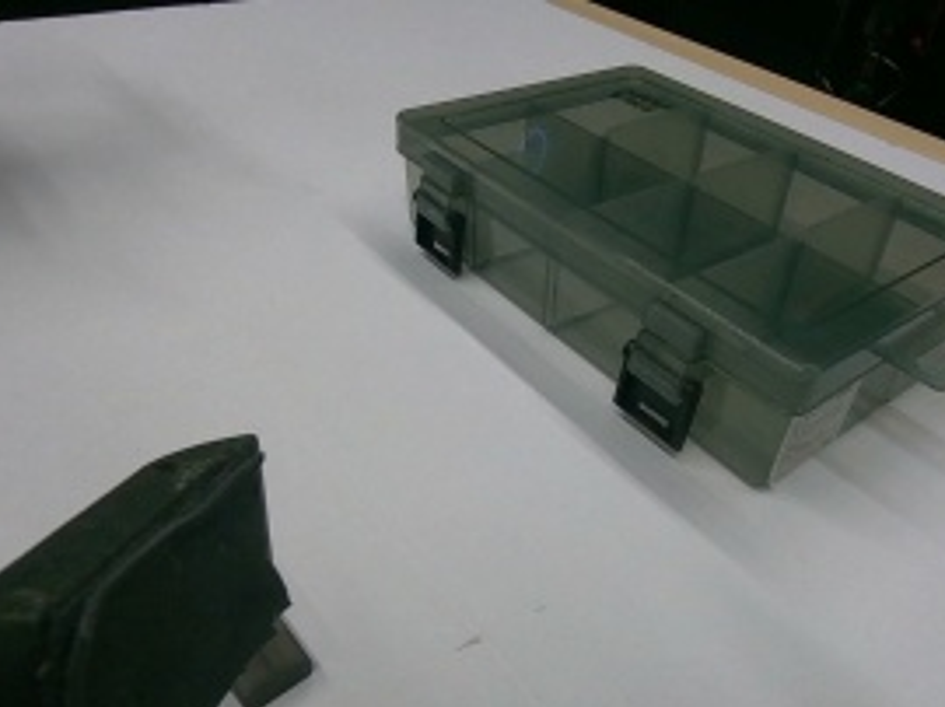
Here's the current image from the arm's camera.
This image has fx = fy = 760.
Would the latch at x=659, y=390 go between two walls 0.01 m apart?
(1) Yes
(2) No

2

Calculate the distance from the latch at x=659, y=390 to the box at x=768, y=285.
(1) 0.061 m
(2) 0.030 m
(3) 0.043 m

1

